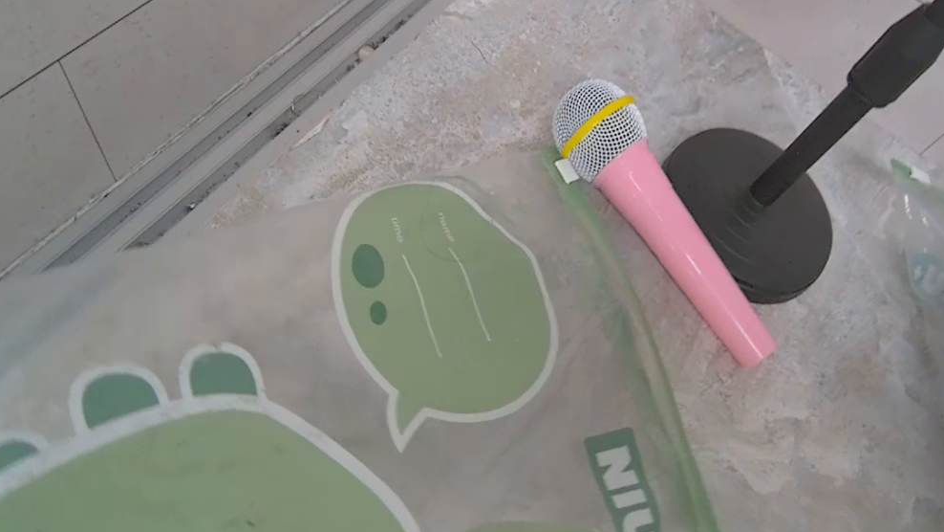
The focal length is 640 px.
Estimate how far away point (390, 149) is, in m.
0.364
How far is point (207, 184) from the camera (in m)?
0.357
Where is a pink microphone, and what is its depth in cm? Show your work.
Location: (603, 146)
Edges: (574, 87), (726, 346)
Apparent span = √((726 - 574)² + (346 - 87)²) = 300 px
Actual span ≈ 15.9 cm
Distance from the camera = focal length · actual span / apparent span = 640 · 15.9 / 300 = 33.9 cm
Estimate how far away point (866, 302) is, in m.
0.393
